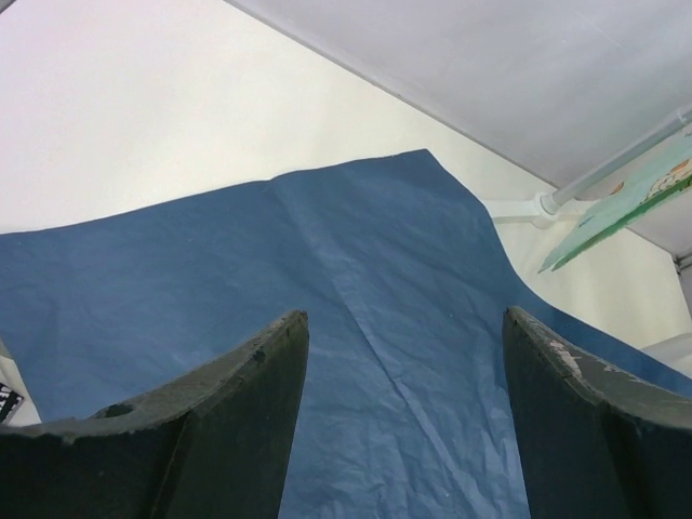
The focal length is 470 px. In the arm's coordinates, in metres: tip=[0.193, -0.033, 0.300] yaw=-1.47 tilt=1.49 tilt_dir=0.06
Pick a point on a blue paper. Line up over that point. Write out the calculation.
Blue paper: at (123, 296)
Going straight down, the gripper lands at: (209, 468)
Gap right in the picture ≈ -0.096 m
Gap up in the picture ≈ 0.122 m
Picture right, in the arm's axes = (cos(yaw), sin(yaw)) = (cos(-1.47), sin(-1.47)) = (0.101, -0.995)
Picture up, in the arm's axes = (-sin(yaw), cos(yaw)) = (0.995, 0.101)
Move = gap right · picture right + gap up · picture up = -0.096 · (0.101, -0.995) + 0.122 · (0.995, 0.101) = (0.112, 0.108) m
Goal = tip + move = (0.193, -0.033) + (0.112, 0.108) = (0.305, 0.075) m
Distance to move = √(0.112² + 0.108²) = 0.156 m
Lined up before moving (within 0.02 m)? 0.156 ≥ 0.02, so no
